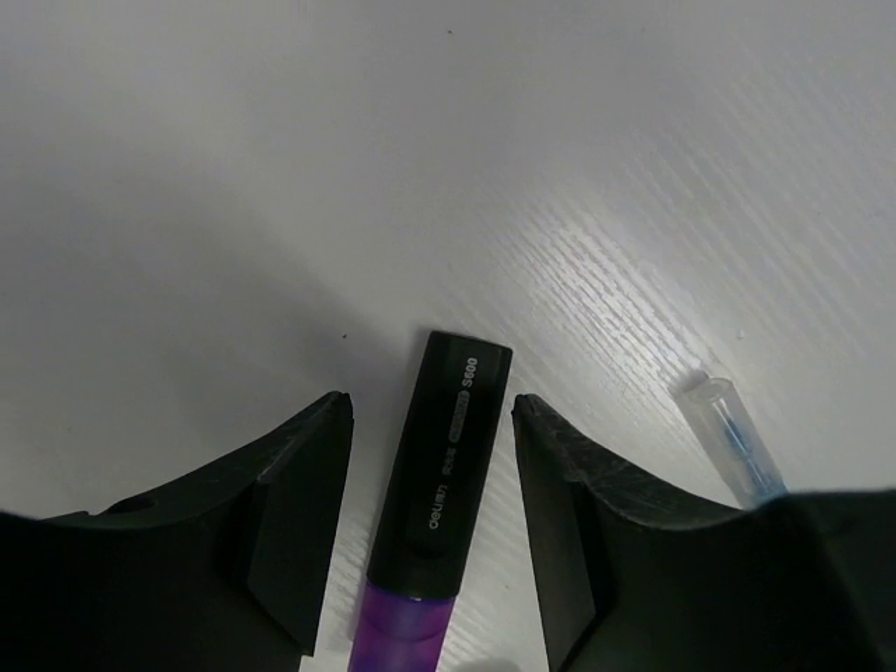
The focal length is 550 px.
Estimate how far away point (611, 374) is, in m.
0.17
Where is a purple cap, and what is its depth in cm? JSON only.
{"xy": [399, 636], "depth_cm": 15.1}
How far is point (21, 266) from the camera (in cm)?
13.8
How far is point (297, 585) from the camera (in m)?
0.10
